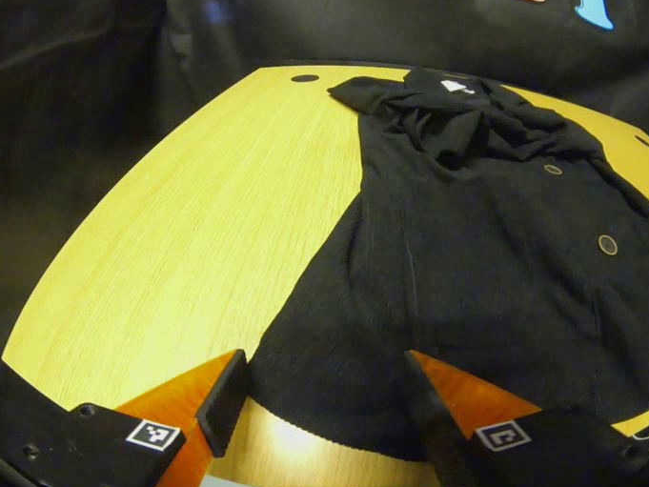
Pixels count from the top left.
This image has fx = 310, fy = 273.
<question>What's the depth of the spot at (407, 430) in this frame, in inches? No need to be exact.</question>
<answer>4 in</answer>
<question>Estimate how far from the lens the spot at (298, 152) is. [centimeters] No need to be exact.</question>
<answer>27 cm</answer>
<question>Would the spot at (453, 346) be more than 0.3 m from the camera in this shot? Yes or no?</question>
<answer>no</answer>
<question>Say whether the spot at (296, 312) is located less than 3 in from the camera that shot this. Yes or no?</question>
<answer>no</answer>
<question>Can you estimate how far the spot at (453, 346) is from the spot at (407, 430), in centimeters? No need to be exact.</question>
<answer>5 cm</answer>
